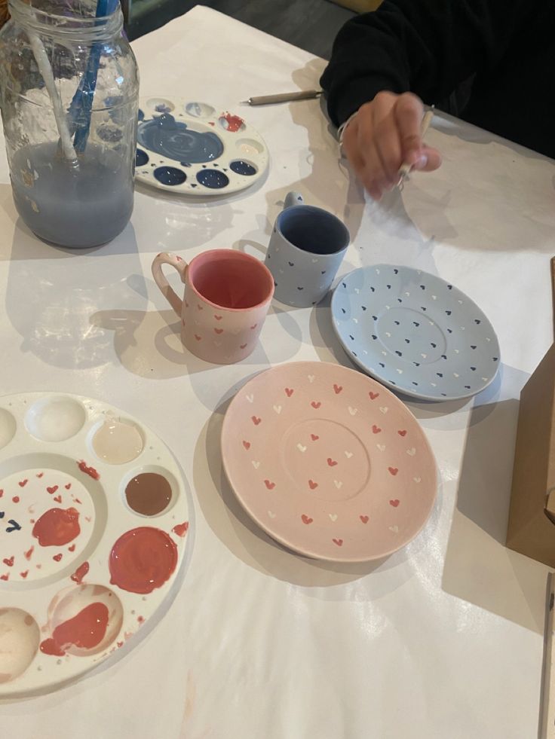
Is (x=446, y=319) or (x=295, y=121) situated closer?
(x=446, y=319)

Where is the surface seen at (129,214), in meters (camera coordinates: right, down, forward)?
(-0.17, -0.18, 0.64)

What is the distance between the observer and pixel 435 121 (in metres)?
1.02

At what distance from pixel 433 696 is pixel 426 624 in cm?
5

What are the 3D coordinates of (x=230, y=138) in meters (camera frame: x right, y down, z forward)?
(-0.07, -0.33, 0.82)

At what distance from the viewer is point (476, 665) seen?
456 mm

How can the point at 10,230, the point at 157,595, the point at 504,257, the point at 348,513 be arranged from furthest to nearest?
the point at 504,257, the point at 10,230, the point at 348,513, the point at 157,595

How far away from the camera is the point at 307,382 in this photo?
0.58 meters

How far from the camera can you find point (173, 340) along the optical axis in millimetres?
593

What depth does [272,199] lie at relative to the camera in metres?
0.78

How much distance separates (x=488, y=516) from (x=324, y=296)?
0.99 ft

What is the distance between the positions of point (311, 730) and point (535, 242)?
743mm

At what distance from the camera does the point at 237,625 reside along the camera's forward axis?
1.42 feet

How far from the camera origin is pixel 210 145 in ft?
2.62

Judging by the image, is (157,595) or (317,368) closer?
(157,595)

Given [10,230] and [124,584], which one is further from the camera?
[10,230]

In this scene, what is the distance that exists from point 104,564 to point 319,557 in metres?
0.16

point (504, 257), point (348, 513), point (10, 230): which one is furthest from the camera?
point (504, 257)

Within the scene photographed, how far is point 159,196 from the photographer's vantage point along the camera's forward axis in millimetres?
730

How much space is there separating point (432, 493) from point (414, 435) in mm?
66

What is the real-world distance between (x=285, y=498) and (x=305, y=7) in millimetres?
2871

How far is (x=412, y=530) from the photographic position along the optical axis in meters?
0.49

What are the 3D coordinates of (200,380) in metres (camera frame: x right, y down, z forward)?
(-0.08, 0.01, 0.57)
